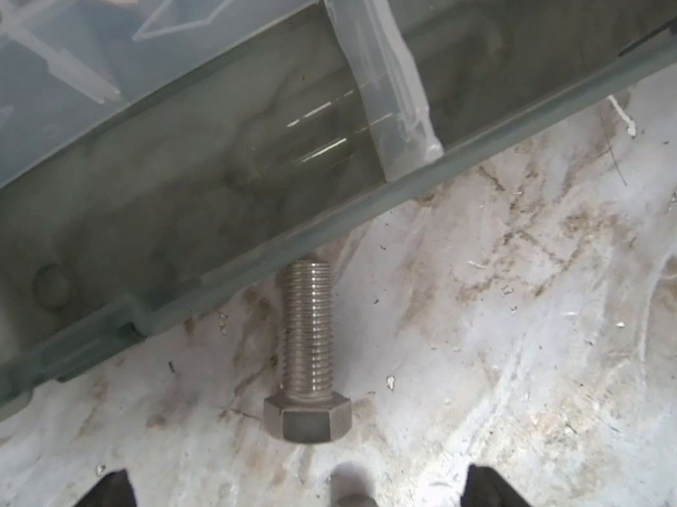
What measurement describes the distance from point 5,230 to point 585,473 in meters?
0.21

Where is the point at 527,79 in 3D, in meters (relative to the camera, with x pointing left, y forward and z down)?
(-0.060, 0.147, -0.052)

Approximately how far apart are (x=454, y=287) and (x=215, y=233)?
81mm

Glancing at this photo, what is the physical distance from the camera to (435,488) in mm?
150

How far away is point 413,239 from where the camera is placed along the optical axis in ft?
0.48

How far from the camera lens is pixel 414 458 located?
15.0 cm

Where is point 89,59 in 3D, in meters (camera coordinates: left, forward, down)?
(0.063, 0.105, -0.046)

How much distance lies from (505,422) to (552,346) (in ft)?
0.09

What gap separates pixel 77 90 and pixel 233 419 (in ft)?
0.35

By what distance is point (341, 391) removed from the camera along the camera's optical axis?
14.8cm

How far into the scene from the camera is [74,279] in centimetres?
14.1

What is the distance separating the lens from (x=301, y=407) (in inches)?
4.92

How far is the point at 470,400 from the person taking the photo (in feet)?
0.49

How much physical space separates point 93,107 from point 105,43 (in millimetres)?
31

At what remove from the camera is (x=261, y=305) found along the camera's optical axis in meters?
0.15

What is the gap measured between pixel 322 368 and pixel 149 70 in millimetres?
98

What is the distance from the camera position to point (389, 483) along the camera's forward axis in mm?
150

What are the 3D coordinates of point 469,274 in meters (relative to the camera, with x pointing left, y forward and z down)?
(-0.042, 0.148, 0.007)
